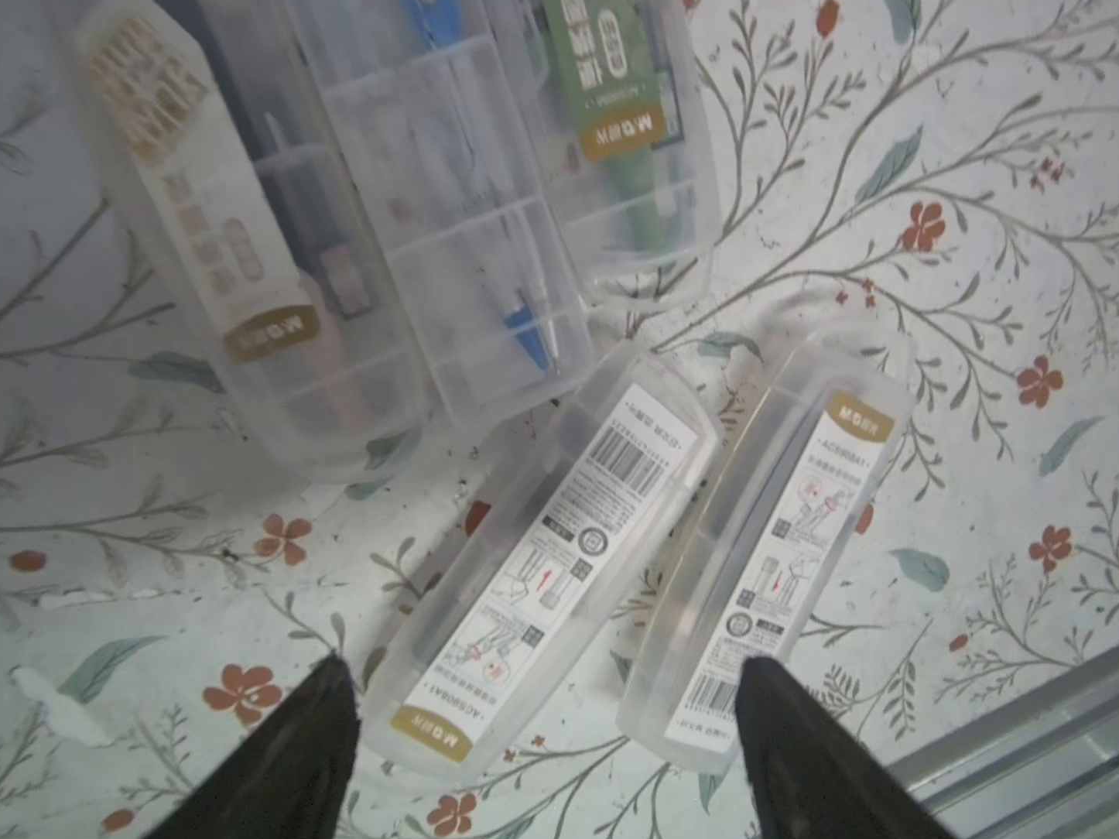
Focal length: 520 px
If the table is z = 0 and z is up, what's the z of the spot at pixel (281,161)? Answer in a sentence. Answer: Relative to the table, the height of the spot at pixel (281,161) is 1.6 centimetres.
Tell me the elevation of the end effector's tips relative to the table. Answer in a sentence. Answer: The tool tip's height over the table is 6.2 centimetres.
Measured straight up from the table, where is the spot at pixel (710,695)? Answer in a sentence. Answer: Measured up from the table, the spot at pixel (710,695) is at 1.9 centimetres.
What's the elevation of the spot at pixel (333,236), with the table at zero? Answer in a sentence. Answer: The spot at pixel (333,236) is 1.5 centimetres above the table.
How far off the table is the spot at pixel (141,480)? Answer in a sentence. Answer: Measured up from the table, the spot at pixel (141,480) is at 0.0 centimetres.
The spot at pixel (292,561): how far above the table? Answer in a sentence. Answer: Relative to the table, the height of the spot at pixel (292,561) is 0.0 centimetres.
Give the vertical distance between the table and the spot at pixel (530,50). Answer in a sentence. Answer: The spot at pixel (530,50) is 1.8 centimetres above the table.
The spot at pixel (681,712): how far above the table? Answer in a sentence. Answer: Relative to the table, the height of the spot at pixel (681,712) is 1.8 centimetres.
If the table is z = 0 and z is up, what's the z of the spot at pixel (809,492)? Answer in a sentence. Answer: Relative to the table, the height of the spot at pixel (809,492) is 1.6 centimetres.
